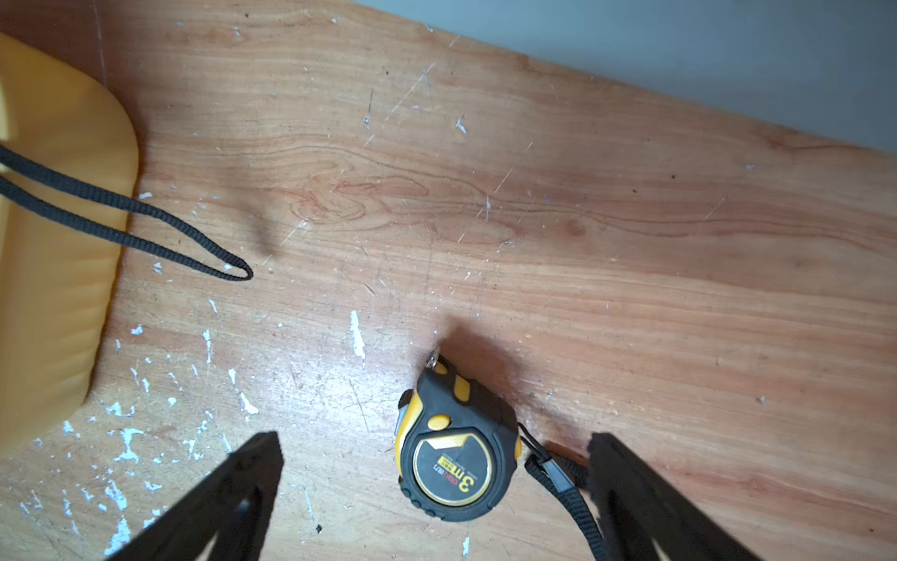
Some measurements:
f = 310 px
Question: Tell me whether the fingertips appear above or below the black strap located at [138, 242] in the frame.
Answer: below

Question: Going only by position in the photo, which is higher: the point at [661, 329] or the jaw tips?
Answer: the point at [661, 329]

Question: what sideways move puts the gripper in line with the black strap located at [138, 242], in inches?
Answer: left by 5.8 inches

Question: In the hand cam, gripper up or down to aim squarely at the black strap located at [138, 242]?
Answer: up

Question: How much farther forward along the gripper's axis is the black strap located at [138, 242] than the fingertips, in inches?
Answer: approx. 3.1 inches

